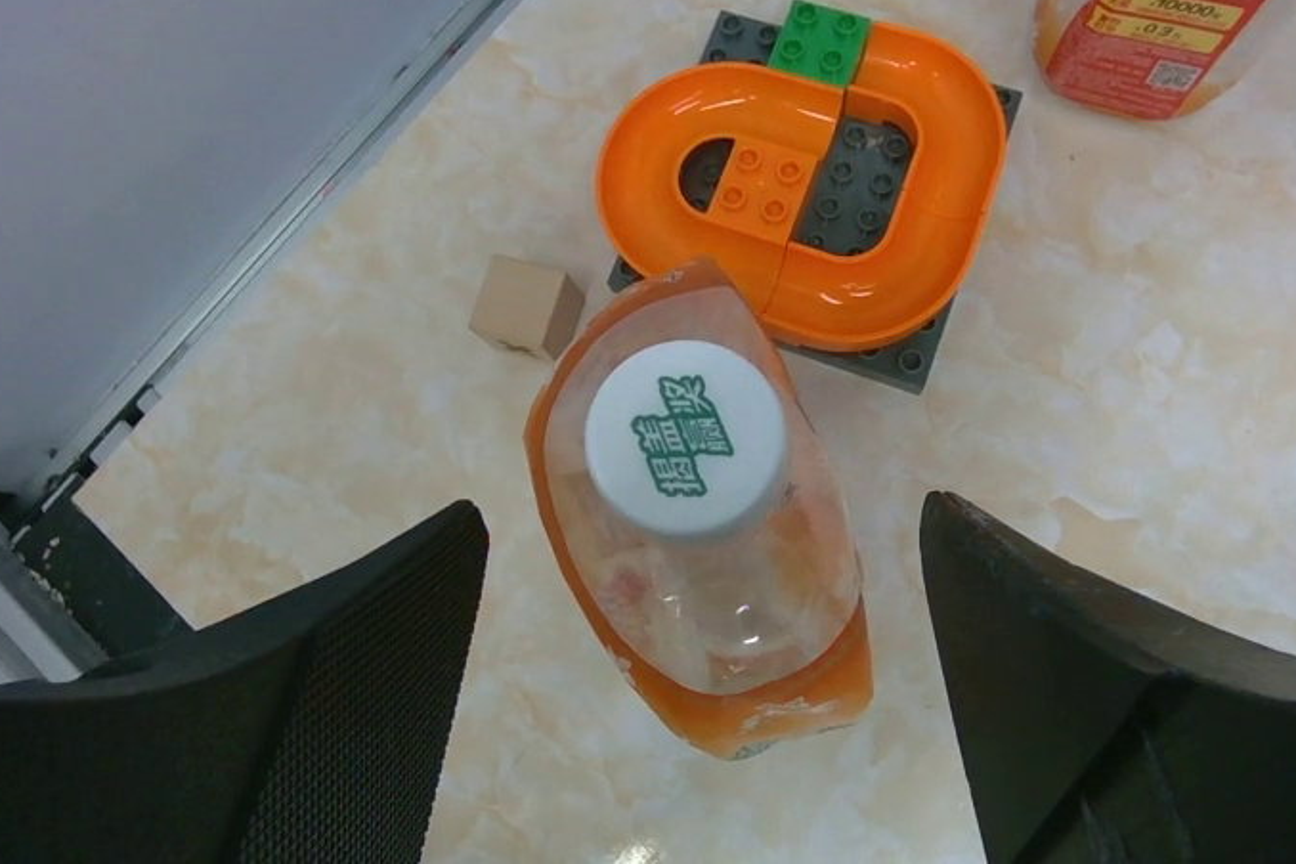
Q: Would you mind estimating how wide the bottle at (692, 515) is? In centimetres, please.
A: 5.8 centimetres
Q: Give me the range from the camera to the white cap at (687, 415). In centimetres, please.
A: 11.7 centimetres
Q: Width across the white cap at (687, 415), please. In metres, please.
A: 0.028 metres
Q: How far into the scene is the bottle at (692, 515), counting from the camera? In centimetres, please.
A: 11.5 centimetres
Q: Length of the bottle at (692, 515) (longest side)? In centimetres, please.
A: 9.9 centimetres
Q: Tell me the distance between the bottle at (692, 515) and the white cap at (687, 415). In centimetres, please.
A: 1.4 centimetres
